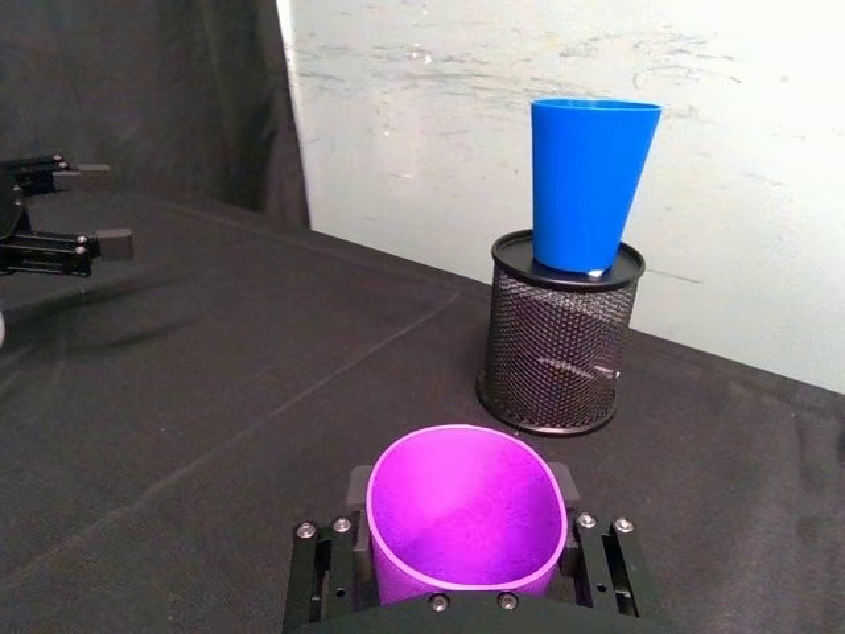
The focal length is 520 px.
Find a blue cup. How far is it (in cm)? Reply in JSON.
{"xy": [590, 141], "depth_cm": 24.1}
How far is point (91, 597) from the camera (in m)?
0.209
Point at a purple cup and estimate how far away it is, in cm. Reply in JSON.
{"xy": [465, 502], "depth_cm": 16.7}
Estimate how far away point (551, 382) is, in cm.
29.3
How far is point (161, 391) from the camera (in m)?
0.335
